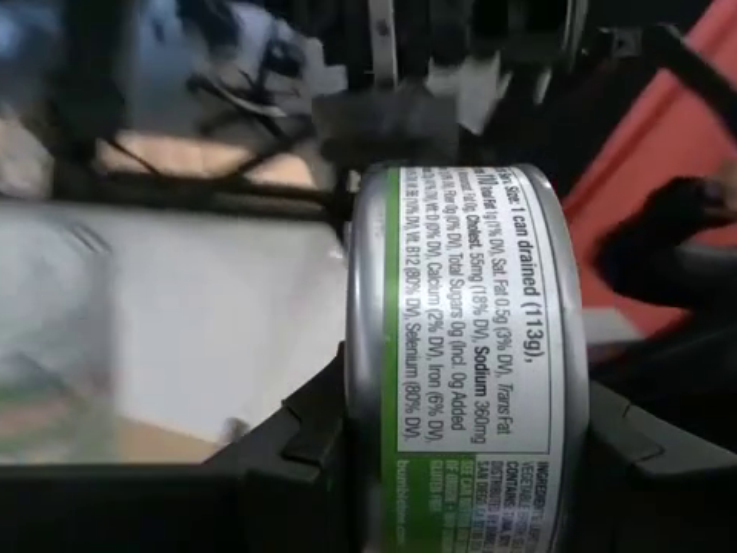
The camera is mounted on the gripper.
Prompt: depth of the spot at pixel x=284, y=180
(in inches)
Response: 32.9 inches.

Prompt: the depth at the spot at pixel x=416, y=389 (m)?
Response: 0.067 metres.

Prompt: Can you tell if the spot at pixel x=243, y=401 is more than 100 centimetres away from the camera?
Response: No.

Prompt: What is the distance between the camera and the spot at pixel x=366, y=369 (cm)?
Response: 6.9 centimetres.

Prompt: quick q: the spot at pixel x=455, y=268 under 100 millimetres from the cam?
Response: Yes.

